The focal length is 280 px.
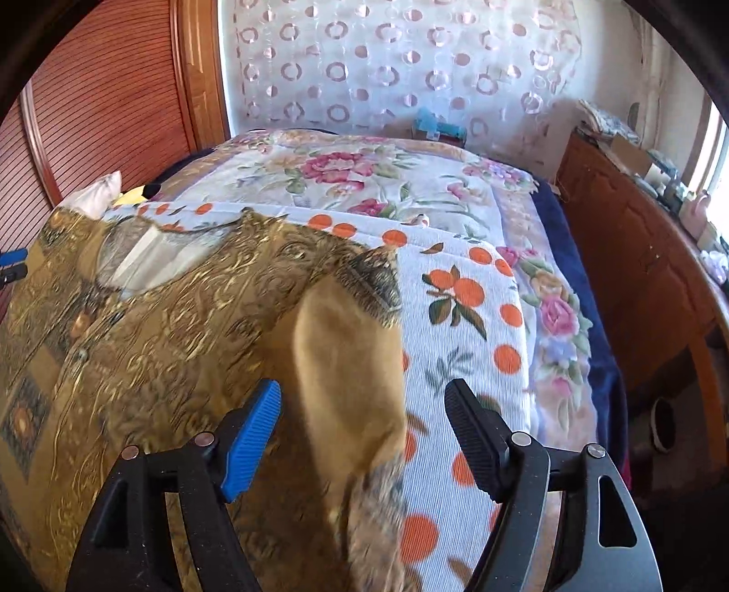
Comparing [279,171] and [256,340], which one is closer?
[256,340]

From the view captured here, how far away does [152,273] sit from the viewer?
0.187 meters

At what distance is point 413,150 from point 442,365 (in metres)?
1.056

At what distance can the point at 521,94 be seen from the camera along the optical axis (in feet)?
3.553

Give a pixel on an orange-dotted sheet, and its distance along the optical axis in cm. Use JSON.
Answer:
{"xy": [460, 319], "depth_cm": 17.5}

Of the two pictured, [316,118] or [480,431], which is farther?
[316,118]

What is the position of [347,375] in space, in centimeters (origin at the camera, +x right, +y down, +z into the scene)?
(-0.7, 3.1, 13.1)

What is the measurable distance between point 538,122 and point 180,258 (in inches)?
75.76

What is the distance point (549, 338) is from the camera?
480 mm

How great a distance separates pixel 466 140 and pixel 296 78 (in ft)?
3.869

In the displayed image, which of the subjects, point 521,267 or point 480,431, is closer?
point 480,431

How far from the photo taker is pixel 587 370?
43.2 centimetres

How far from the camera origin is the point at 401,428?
0.382 ft

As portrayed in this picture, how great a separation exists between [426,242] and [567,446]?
432 millimetres

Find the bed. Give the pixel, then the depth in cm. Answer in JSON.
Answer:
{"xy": [565, 219], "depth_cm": 76.1}

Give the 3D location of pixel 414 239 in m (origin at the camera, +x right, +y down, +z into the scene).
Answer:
(0.041, -0.057, 0.220)

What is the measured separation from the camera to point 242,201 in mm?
714

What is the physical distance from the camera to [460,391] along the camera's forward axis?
0.318 ft

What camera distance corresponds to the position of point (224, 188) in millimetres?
739
